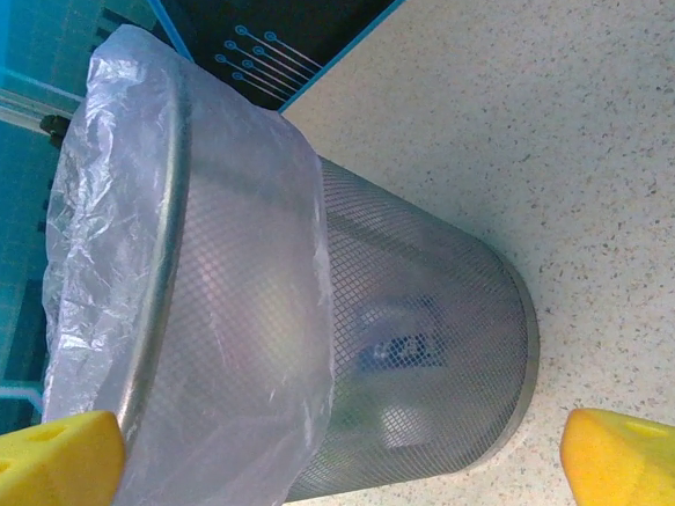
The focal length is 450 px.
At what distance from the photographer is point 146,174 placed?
0.533 ft

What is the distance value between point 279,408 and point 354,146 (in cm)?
45.3

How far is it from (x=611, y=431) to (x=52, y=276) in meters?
0.367

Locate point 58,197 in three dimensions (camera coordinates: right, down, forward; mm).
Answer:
(-207, -41, 333)

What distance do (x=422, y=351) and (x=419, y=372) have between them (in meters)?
0.011

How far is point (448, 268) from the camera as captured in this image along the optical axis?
28.5cm

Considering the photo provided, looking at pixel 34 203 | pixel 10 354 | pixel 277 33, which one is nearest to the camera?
pixel 277 33

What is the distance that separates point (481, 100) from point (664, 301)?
0.793 feet

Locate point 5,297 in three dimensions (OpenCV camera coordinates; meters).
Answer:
(-0.564, 0.075, 0.755)

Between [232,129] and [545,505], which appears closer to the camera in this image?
[232,129]

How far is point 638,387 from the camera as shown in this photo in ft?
0.892

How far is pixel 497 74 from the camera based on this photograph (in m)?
0.421

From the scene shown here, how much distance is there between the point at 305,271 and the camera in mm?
190

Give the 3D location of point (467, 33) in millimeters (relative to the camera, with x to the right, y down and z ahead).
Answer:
(133, -225, 467)

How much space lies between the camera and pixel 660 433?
76 mm

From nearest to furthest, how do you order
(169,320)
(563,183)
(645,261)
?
1. (169,320)
2. (645,261)
3. (563,183)

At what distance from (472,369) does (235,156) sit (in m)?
0.190

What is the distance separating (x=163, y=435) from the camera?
0.151 meters

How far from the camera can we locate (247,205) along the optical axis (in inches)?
6.96

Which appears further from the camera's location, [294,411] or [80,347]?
[294,411]

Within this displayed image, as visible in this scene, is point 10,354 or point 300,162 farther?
point 10,354

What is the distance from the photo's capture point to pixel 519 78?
1.310 ft

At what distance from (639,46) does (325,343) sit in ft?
1.026
